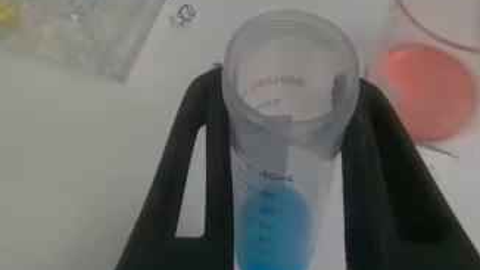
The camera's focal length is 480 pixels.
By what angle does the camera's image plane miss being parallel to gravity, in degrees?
65
